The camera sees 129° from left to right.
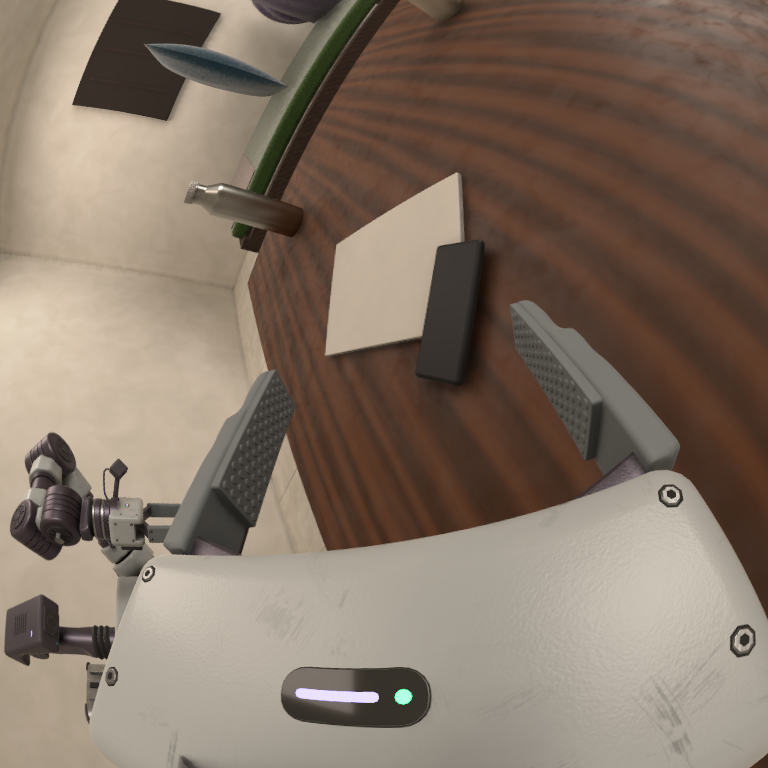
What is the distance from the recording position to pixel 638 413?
2.49 inches

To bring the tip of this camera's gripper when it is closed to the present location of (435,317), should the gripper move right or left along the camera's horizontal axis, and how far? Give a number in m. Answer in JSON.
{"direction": "right", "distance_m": 0.045}

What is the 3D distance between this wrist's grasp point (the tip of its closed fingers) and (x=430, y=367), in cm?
18.2

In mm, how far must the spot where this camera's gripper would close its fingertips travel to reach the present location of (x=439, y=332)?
183

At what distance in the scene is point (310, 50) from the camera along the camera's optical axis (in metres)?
1.810

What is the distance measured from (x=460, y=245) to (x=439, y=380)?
133mm

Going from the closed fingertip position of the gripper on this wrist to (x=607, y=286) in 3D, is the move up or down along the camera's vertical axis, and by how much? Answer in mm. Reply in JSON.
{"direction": "up", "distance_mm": 61}

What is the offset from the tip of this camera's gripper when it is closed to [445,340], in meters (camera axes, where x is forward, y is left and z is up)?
(0.166, -0.052, 0.029)

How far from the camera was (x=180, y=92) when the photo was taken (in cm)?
243.4

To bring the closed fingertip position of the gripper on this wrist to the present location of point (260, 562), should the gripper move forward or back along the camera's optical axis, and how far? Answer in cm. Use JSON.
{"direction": "back", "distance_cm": 9.6}

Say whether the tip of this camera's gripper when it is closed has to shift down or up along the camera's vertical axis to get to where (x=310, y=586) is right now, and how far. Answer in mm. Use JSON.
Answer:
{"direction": "down", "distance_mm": 41}

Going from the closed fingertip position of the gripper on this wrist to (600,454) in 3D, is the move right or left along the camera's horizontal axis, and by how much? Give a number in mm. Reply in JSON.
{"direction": "right", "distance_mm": 55}

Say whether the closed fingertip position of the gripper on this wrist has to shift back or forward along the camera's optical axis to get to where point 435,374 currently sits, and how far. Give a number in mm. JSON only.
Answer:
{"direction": "forward", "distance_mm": 172}

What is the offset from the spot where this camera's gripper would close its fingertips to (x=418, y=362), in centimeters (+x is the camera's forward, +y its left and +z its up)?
(19.1, -3.0, 1.0)

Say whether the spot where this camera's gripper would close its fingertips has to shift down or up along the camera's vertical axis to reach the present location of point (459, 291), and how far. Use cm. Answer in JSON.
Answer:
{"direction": "up", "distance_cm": 7.5}

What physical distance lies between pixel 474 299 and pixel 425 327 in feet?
0.200

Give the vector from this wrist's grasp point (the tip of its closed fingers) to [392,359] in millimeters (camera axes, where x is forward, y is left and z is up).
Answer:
(252, -5, 18)

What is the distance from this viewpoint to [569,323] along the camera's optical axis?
0.234m

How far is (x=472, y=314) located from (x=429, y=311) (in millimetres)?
52

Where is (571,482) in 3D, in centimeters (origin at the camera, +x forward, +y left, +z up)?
(21.9, -13.9, -7.3)
